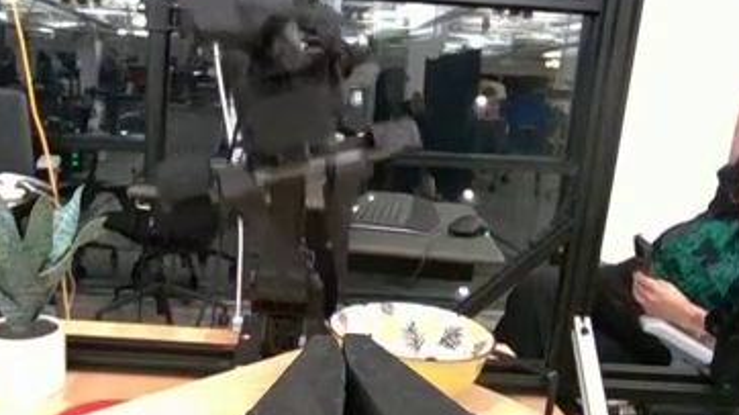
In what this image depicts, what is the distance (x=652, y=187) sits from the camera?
246.6 cm

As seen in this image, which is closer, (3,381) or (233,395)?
(233,395)

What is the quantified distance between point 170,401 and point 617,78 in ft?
2.139

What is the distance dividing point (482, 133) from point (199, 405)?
3346mm

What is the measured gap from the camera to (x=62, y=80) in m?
3.430

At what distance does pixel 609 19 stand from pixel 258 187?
22.10 inches

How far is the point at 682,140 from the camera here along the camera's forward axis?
2.438 metres

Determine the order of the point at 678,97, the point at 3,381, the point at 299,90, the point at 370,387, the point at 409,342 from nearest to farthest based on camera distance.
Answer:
the point at 370,387 → the point at 299,90 → the point at 409,342 → the point at 3,381 → the point at 678,97

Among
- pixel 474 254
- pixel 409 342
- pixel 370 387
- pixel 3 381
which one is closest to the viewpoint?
pixel 370 387

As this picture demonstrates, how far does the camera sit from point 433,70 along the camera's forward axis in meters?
3.618

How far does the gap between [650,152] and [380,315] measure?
2.142 m

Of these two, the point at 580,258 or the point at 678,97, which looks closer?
the point at 580,258

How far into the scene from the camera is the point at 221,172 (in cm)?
45.6

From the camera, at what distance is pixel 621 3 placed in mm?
839

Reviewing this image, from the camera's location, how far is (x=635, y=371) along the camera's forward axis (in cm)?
93.9

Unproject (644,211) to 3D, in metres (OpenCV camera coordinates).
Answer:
(0.952, 0.020, 2.468)

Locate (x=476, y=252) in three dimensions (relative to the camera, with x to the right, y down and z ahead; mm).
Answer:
(226, 100, 1478)

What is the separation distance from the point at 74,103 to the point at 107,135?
24.8cm

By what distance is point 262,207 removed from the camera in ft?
1.551

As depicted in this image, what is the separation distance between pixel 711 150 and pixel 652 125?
0.726ft

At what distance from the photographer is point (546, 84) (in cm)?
371.4

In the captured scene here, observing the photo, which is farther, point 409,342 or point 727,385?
point 727,385

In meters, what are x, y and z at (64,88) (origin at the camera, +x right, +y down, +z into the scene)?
(-1.660, -0.647, 3.435)
